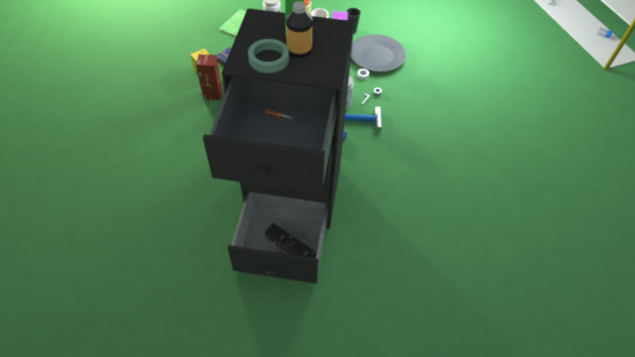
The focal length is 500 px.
[request] Would the surface at (234, 200) be more than 310 cm from the camera in this shot?
[reply] Nope.
[request] Between the box near (288, 242) and the cup near (354, 16), which is nearer the lens? Tell me briefly.
[reply] That would be the box.
[request] how far away is the surface at (207, 203) from the camera in this shot
Tell me briefly.
[reply] Approximately 183 cm.
[request] Distance of the surface at (281, 213) from camera < 80 cm?
[reply] Nope.
[request] The surface at (166, 183) or the surface at (619, 109), farther from camera? Tell me briefly.
[reply] The surface at (619, 109) is farther.
